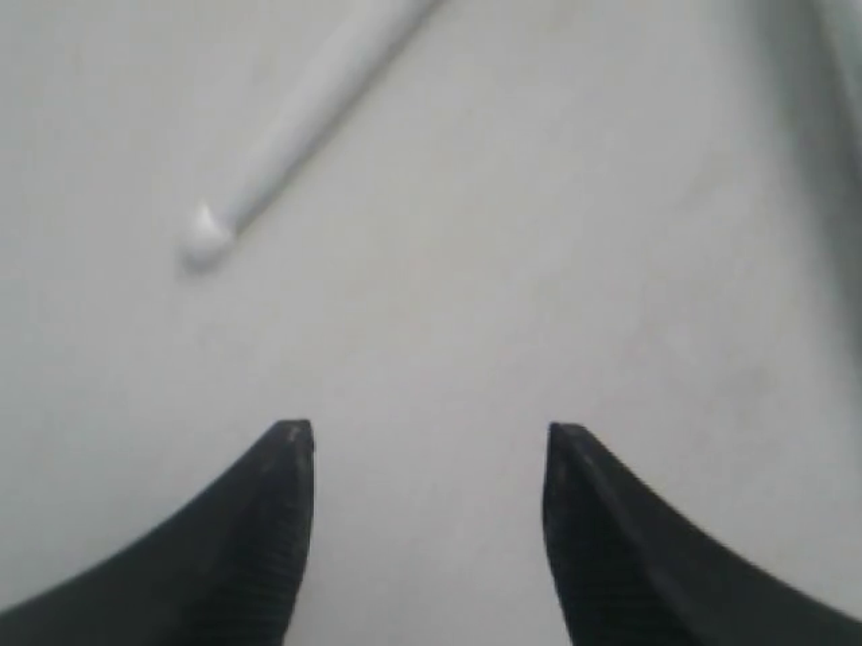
[INFO] gripper-frame in-plane end effector move to the drumstick @ (288, 128): Left: 4 cm; up: 5 cm.
[INFO] the drumstick @ (288, 128) forward separation from the jaw tips along the gripper's axis: 11 cm.
